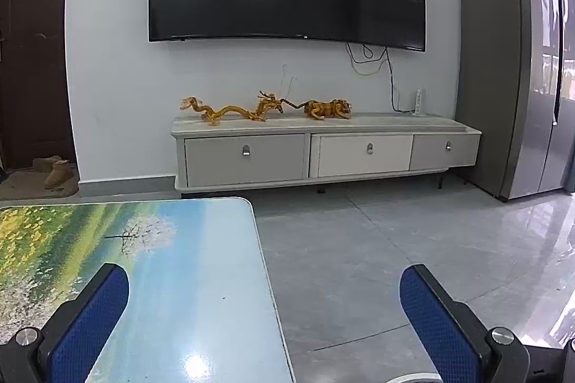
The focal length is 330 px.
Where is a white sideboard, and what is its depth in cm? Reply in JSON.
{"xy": [291, 148], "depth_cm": 152.5}
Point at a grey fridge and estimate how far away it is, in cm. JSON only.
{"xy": [538, 98], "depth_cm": 138.1}
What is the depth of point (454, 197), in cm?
171.9
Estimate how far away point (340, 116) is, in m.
1.681
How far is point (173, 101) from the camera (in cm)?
160.8
